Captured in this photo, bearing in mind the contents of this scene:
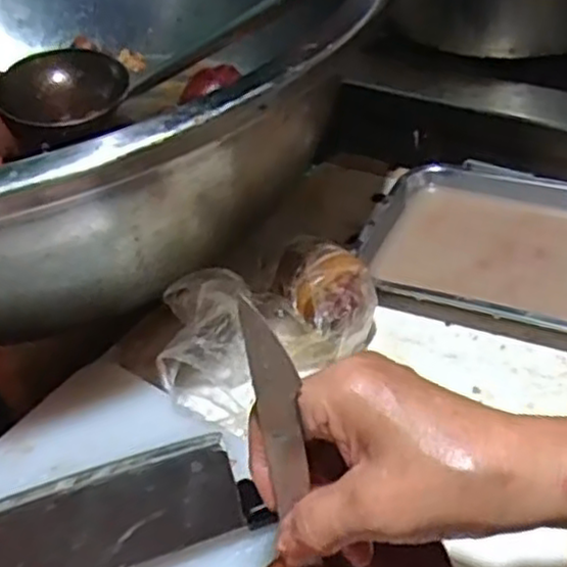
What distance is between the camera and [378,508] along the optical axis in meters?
0.276

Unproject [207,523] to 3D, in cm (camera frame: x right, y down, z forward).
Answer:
(-4.3, 13.5, 42.3)

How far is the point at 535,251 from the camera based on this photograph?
602mm

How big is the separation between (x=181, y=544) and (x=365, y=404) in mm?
189

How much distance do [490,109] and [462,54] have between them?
16.5 cm

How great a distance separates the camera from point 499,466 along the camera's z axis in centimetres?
26.8

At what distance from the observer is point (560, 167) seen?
121.0 cm

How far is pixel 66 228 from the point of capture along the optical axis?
1.387ft

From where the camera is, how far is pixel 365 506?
279 mm

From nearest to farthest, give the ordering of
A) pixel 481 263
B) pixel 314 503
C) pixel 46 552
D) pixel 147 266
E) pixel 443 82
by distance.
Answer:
pixel 314 503 → pixel 46 552 → pixel 147 266 → pixel 481 263 → pixel 443 82

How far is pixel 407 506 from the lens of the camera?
10.69 inches

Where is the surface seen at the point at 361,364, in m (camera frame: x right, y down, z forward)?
(0.031, 0.032, 0.292)

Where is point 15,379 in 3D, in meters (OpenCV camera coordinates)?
(-0.225, 0.080, 0.625)

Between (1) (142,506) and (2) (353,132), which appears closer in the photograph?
(1) (142,506)

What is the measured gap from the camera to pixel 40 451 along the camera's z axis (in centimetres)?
49.5

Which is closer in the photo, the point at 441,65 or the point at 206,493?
the point at 206,493

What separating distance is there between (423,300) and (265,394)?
28.9 cm

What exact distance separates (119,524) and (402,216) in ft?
1.157

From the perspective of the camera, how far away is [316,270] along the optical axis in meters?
0.542

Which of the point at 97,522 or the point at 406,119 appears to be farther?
the point at 406,119

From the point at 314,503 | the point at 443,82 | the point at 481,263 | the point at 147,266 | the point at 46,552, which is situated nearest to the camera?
the point at 314,503

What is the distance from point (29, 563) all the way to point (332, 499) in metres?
0.224

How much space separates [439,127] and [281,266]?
83.9cm
